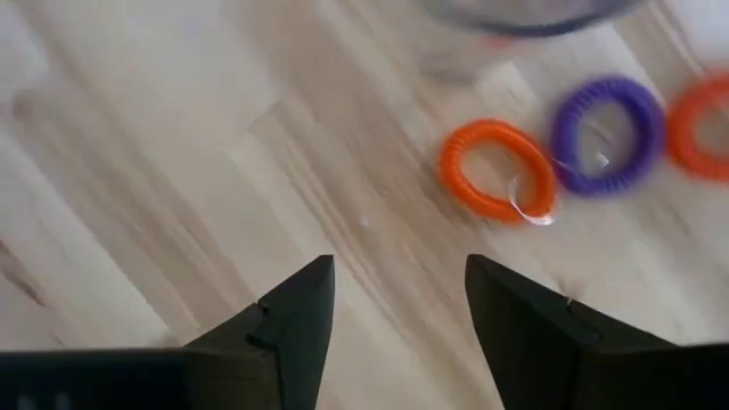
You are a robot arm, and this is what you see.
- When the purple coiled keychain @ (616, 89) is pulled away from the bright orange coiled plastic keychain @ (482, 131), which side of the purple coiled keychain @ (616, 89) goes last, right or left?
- Left.
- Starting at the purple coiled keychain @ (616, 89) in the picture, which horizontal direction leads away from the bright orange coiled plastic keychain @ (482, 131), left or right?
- Right.
